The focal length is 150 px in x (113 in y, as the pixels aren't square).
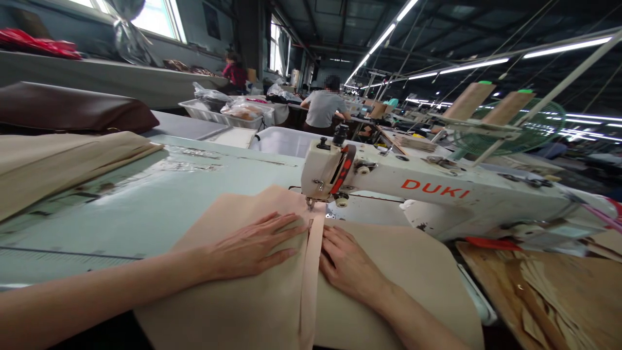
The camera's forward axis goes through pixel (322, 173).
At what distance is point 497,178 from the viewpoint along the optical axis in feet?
0.80

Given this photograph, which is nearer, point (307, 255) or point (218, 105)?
point (307, 255)

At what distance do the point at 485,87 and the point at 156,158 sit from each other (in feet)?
2.78

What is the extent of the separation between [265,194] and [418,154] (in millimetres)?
1169

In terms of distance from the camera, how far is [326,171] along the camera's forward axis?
0.724 ft

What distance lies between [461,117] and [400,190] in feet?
1.16

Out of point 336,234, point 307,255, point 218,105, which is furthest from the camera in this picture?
point 218,105

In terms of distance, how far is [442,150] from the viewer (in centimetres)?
161.4

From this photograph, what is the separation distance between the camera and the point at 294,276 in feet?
0.73

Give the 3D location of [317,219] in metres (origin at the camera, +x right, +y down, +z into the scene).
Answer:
(-0.010, 0.130, 0.320)

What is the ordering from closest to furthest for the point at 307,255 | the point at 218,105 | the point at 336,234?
the point at 307,255 < the point at 336,234 < the point at 218,105

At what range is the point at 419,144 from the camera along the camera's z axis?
4.083 ft

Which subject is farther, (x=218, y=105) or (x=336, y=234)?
(x=218, y=105)

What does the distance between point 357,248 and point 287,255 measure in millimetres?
117

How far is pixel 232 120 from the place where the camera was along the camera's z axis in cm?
129.3

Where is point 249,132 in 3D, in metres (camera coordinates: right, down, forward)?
(-0.398, -0.300, 0.822)

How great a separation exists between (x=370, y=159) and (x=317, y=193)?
4.73 inches

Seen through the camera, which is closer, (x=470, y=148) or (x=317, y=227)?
(x=317, y=227)

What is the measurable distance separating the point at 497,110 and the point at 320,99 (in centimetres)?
147.1

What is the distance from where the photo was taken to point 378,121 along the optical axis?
2004mm

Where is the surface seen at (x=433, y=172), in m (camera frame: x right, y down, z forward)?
(0.164, -0.003, 0.220)

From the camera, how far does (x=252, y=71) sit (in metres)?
3.71

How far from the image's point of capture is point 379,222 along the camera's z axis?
36.8 centimetres
